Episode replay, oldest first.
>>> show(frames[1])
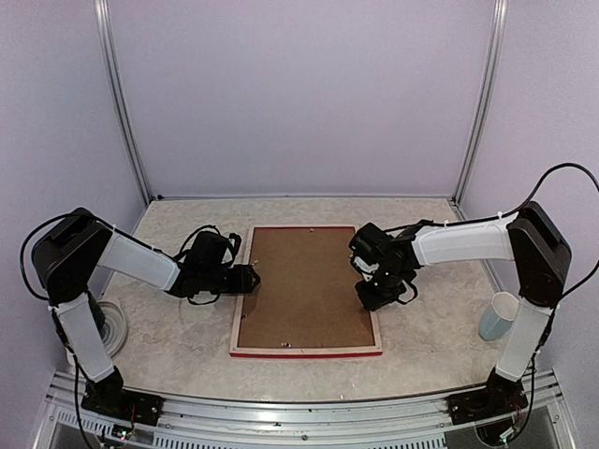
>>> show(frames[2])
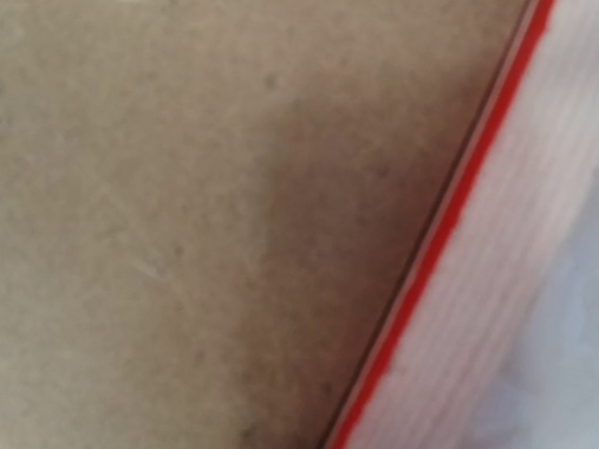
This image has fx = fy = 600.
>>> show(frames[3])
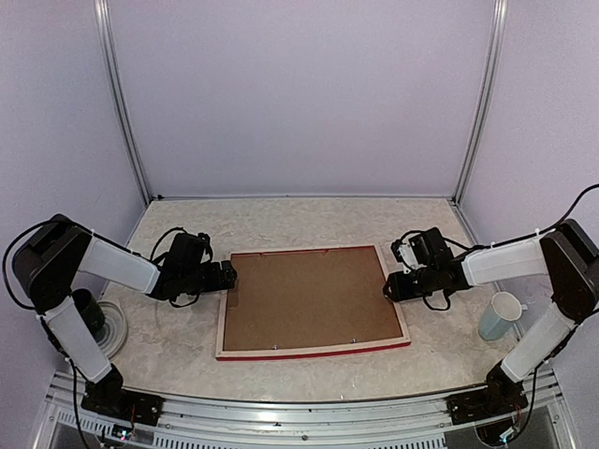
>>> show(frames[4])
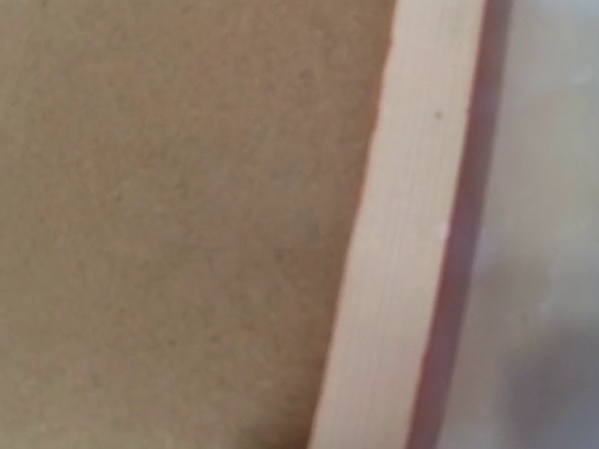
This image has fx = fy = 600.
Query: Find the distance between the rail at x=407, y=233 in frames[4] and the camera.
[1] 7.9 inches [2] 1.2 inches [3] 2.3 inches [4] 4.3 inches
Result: [4] 4.3 inches
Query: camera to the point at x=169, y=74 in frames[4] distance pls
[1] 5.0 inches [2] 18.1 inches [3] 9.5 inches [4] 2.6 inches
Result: [1] 5.0 inches
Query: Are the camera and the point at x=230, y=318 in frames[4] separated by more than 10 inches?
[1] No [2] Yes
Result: [1] No
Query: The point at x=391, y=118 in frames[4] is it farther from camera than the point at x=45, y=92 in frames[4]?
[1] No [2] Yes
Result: [1] No
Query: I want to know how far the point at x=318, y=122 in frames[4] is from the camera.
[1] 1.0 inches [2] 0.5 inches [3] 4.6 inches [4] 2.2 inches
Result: [3] 4.6 inches
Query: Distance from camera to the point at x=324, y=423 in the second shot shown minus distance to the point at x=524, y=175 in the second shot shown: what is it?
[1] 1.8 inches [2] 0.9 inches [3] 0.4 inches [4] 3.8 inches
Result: [2] 0.9 inches
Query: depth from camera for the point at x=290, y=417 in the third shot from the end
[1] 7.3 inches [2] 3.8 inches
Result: [2] 3.8 inches
